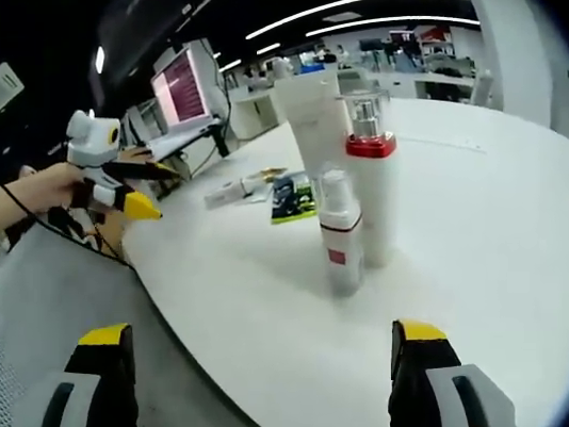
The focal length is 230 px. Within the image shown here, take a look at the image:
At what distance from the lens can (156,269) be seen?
0.320 meters

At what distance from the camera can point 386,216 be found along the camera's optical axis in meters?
0.186

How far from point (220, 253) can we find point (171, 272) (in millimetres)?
87

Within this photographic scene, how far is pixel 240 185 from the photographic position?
42.1cm

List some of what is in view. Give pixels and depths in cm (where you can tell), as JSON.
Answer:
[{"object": "monitor", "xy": [180, 88], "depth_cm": 57.8}, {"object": "small bottle", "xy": [340, 243], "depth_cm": 16.9}, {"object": "tall tube", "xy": [313, 126], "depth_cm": 19.2}, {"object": "grey mesh chair", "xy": [31, 344]}, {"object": "red-collared bottle", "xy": [370, 190], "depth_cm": 17.6}]

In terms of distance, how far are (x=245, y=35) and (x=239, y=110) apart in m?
2.549

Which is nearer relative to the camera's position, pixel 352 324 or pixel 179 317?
pixel 352 324

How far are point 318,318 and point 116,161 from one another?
0.350 metres

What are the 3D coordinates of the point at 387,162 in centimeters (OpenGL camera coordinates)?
(7.9, 4.0, -15.8)

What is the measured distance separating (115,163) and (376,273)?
382 millimetres

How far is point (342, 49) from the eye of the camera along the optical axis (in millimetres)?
4224

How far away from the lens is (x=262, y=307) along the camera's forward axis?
21.9 centimetres

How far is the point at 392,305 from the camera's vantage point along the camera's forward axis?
0.180 metres

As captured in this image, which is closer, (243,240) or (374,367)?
(374,367)

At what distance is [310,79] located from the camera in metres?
0.168

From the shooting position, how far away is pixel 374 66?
4097mm

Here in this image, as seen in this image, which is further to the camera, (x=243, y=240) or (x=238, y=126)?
(x=238, y=126)

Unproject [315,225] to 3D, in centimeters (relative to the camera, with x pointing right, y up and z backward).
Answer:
(4.3, -1.6, -30.7)
